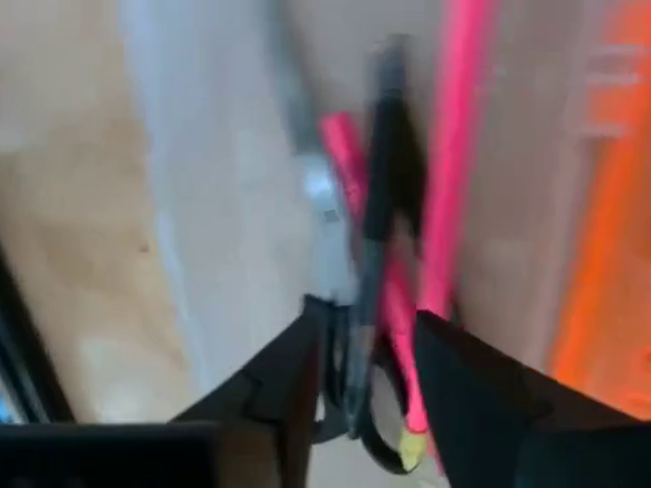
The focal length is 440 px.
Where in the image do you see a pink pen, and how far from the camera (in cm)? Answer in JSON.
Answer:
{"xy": [461, 149], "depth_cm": 11.3}

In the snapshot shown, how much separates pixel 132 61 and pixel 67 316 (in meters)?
0.19

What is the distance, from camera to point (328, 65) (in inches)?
4.96

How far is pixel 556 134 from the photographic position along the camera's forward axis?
100 millimetres

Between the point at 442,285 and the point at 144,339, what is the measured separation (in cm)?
17.9

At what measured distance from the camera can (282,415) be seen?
0.196ft

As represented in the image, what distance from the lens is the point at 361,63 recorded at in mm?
121

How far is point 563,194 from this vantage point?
4.08 inches

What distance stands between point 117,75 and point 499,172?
0.486 ft

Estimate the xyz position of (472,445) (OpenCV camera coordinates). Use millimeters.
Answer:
(25, 34, 73)

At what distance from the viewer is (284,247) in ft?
0.53

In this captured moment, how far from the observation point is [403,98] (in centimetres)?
12.1

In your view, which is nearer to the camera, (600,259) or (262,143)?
(600,259)

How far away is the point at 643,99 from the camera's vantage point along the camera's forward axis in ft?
0.29

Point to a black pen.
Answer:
(376, 232)

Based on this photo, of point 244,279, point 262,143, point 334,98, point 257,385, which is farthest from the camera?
point 244,279

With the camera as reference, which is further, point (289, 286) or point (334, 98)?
point (289, 286)

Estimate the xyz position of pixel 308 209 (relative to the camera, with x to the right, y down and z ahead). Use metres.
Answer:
(-0.006, -0.012, 0.151)

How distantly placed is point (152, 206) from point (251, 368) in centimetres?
13.9
